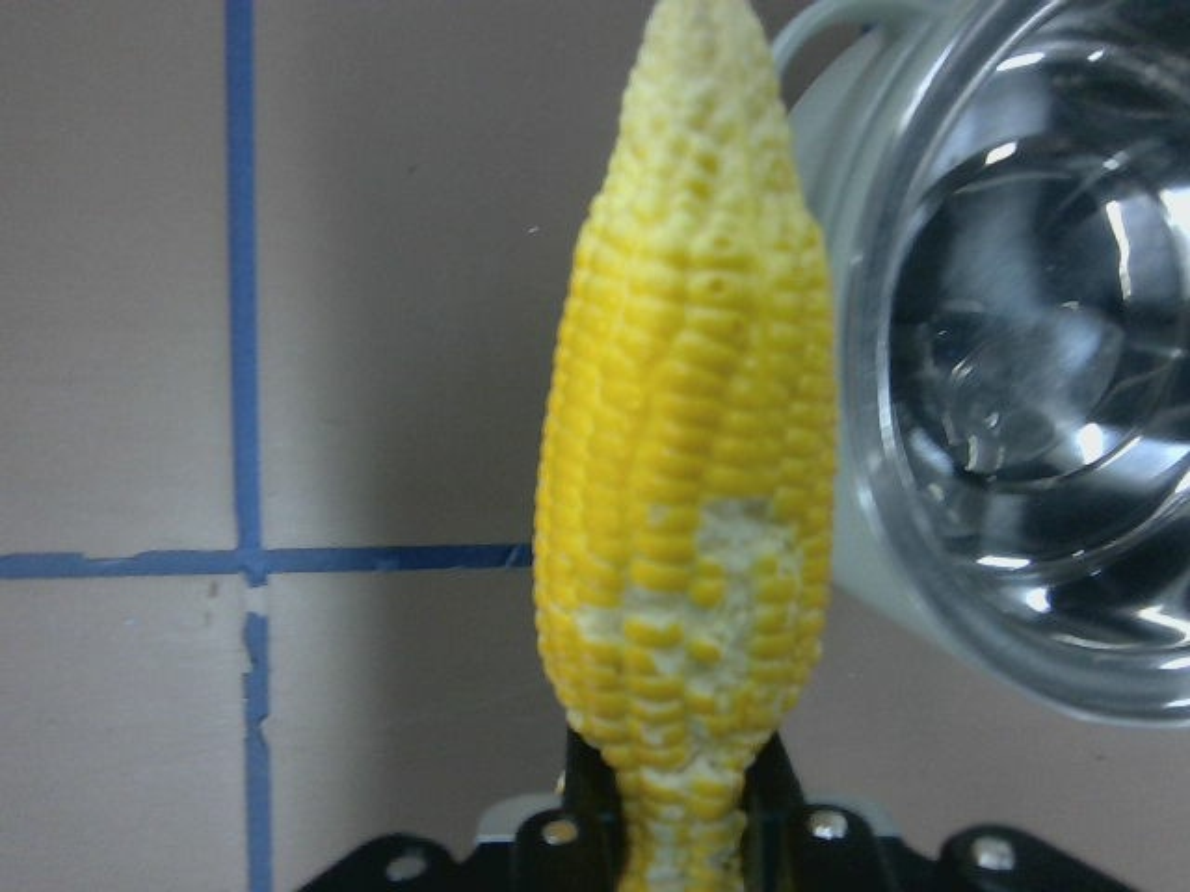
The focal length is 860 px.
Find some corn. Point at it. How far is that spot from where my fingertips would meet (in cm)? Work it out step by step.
Where the fingertips would meet: pixel (666, 757), depth ≈ 16.0 cm
Corn: pixel (683, 530), depth ≈ 12.9 cm
Ahead = object depth - fingertip depth = 12.9 - 16.0 = -3.1 cm
Right of the fingertips ≈ 0.0 cm
Down from the fingertips ≈ -4.6 cm
Total distance = √(ahead² + right² + down²) = √((-3.1)² + 0.0² + (-4.6)²) = 5.5 cm
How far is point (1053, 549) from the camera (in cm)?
34.4
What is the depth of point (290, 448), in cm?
34.4
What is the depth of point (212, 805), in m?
0.355
